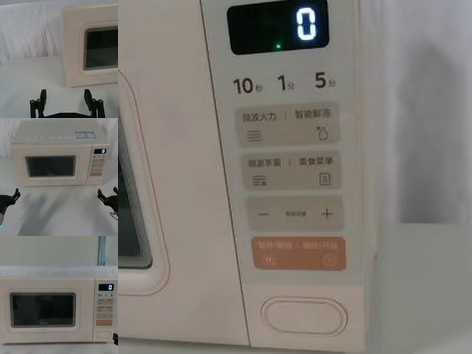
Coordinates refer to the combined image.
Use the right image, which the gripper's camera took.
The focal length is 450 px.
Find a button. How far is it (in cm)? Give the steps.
Location: (306, 315)
Opposite edges: (261, 312), (347, 317)
Span in pixels = √((347 - 261)² + (317 - 312)²) = 86 px
Actual span ≈ 5.7 cm
Depth = focal length × actual span / span in pixels = 450 × 5.7 / 86 = 29.8 cm
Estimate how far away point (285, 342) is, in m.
0.307
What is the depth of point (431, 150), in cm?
56.7
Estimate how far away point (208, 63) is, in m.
0.243
